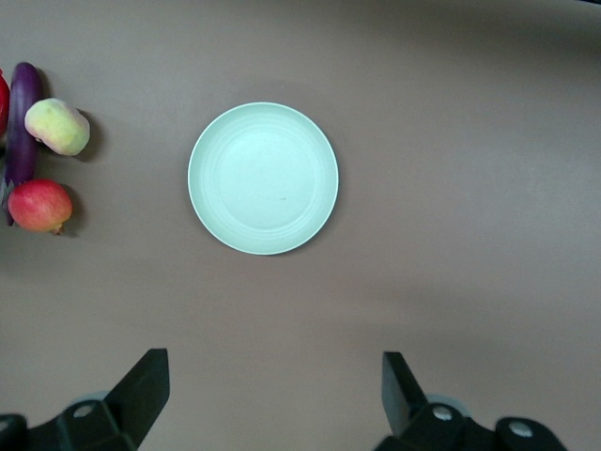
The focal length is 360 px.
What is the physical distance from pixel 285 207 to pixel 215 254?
0.452 feet

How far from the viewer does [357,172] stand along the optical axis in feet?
1.857

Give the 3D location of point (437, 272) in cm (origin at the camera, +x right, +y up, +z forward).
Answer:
(21.4, -7.3, 57.9)

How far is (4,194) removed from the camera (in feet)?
1.808

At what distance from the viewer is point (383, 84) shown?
0.550m

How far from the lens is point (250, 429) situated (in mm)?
619

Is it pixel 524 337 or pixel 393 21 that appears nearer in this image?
pixel 393 21

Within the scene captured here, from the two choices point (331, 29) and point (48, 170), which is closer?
point (331, 29)

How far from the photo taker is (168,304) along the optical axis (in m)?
0.601

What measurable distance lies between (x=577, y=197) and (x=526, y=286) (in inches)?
6.18

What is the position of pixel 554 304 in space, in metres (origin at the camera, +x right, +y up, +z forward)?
(0.405, -0.125, 0.579)

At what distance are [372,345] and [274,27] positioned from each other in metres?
0.522

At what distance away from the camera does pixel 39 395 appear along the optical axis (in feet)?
2.056

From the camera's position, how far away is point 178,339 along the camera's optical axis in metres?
0.606

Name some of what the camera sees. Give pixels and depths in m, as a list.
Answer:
- green plate [262, 179]: 0.564 m

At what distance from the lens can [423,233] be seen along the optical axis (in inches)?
22.56

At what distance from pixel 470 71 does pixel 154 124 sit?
49.1cm
